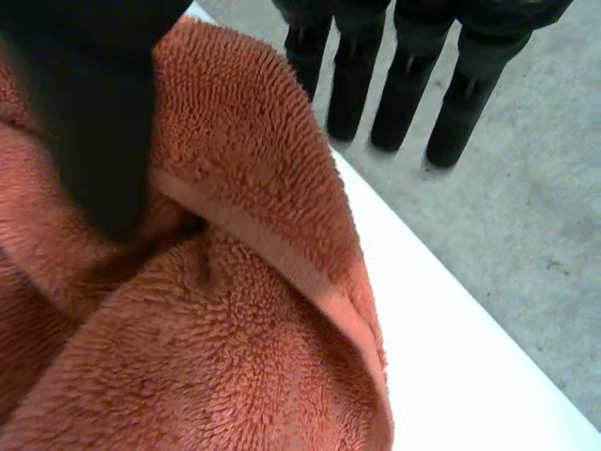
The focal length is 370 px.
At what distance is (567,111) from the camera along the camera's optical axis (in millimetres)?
448

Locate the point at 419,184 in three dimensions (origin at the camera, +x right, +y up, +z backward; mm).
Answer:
(178, 55, -541)

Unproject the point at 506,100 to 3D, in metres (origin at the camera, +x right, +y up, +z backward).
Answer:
(0.271, 0.158, -0.475)

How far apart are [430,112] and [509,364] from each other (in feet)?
1.120

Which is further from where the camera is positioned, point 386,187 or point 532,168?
point 386,187

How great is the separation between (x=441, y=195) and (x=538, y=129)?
142mm

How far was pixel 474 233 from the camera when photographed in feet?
1.698

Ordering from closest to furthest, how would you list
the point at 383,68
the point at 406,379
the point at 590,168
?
the point at 406,379 → the point at 590,168 → the point at 383,68

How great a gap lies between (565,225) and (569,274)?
0.064 meters

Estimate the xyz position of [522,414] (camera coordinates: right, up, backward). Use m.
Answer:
(0.230, -0.197, -0.374)

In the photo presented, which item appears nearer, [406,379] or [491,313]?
[406,379]

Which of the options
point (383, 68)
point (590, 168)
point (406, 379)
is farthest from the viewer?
point (383, 68)

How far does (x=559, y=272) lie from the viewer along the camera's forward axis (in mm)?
479

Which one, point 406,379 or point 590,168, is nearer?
point 406,379

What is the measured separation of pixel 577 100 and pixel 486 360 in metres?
0.328

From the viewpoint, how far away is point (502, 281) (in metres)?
0.510

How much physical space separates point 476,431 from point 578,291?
0.282 m

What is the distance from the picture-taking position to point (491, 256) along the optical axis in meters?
0.512

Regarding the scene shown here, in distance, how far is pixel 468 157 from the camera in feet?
1.661

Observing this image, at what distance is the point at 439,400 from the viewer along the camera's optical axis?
301mm

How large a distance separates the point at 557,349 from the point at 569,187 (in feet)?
0.718

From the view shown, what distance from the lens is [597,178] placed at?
44.5 centimetres

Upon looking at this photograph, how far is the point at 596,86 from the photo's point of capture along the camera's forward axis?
1.415ft
